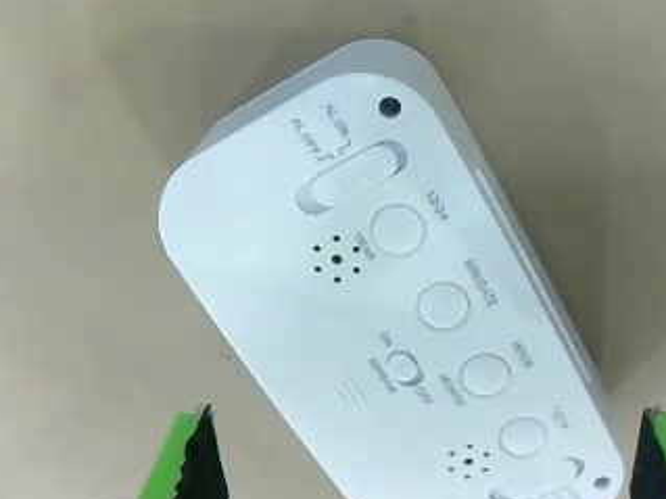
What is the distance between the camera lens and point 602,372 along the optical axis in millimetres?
223

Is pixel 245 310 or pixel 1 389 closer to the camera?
pixel 245 310

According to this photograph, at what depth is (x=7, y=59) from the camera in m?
0.208

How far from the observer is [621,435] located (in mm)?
231

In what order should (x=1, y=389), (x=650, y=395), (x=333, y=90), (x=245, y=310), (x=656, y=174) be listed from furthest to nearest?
(x=1, y=389), (x=650, y=395), (x=656, y=174), (x=245, y=310), (x=333, y=90)

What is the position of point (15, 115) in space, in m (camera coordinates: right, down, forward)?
(-0.097, -0.039, 0.215)

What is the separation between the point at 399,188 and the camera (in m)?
0.158

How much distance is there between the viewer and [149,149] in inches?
8.39

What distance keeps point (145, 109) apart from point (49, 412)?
0.392ft

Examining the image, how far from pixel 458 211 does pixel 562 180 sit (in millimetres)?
57

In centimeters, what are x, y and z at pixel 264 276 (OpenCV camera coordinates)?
(-1.6, 0.6, 17.0)

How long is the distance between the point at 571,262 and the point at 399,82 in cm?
8.9

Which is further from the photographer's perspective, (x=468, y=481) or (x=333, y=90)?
(x=468, y=481)

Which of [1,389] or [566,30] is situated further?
[1,389]

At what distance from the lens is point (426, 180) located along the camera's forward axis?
15.7cm

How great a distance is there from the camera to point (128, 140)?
0.698ft

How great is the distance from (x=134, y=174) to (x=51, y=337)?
6.9 cm

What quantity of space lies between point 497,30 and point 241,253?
3.44 inches

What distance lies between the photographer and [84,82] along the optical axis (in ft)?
0.681

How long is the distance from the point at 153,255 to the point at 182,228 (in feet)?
0.203

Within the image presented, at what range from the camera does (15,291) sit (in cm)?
23.9

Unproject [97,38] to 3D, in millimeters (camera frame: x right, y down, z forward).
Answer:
(-67, -59, 202)

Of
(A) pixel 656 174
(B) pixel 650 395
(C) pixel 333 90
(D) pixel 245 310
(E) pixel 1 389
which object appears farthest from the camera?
(E) pixel 1 389
